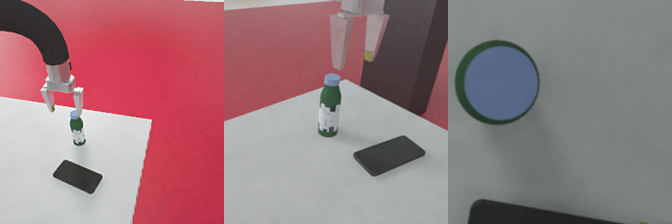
Q1. Estimate the distance from the camera to pixel column 647, row 89. Measure in inches.
A1. I'd say 12.0 in.

Q2. How far off is pixel column 449, row 168 from whoever took this picture, in inches?
A2. Approximately 11.0 in.

Q3. Straight-line distance, the bottle located at column 497, row 82 to pixel column 449, row 168, in inches?
A3. They're about 6.0 in apart.

Q4. Pixel column 448, row 204 vs the bottle located at column 497, row 82: how much deeper into the scene is the first, in inches?
A4. Depth difference is 5.2 in.

